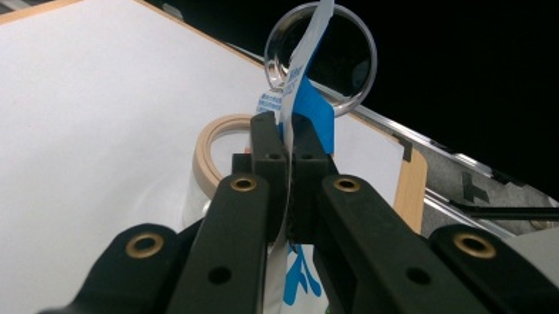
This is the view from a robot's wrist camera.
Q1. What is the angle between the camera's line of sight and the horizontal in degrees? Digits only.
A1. 45

